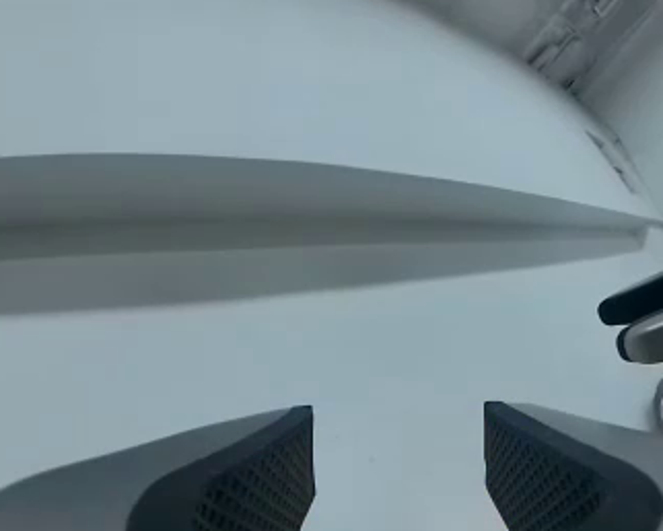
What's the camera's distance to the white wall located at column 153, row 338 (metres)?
0.444 m
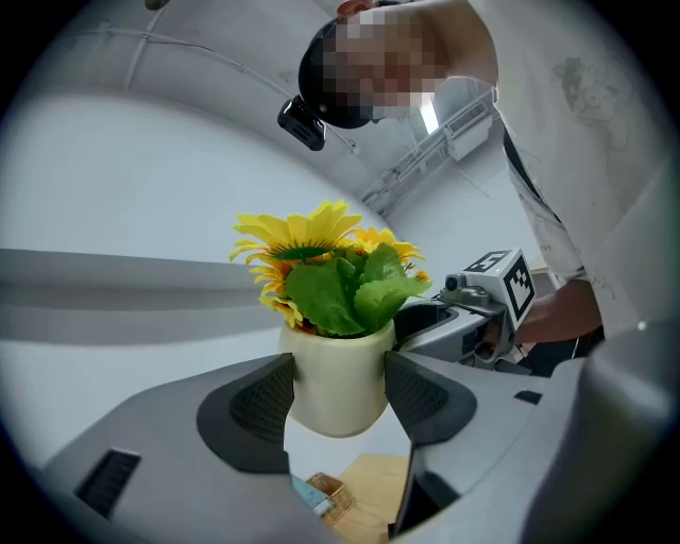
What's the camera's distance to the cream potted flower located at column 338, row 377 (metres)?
0.086 m
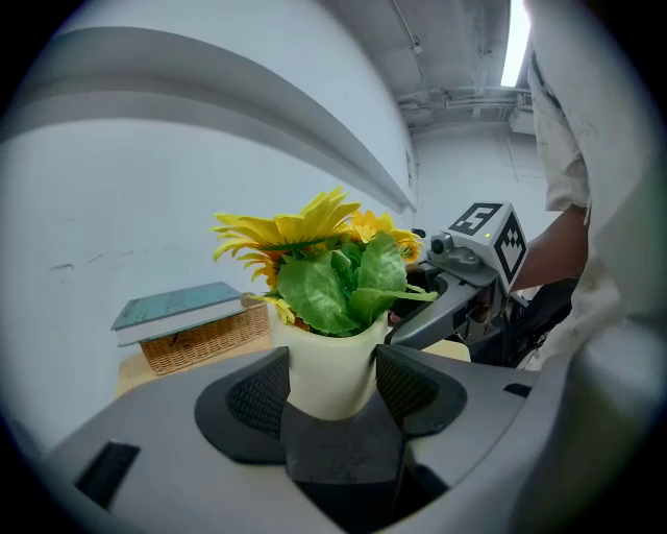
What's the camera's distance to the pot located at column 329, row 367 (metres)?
0.085 m
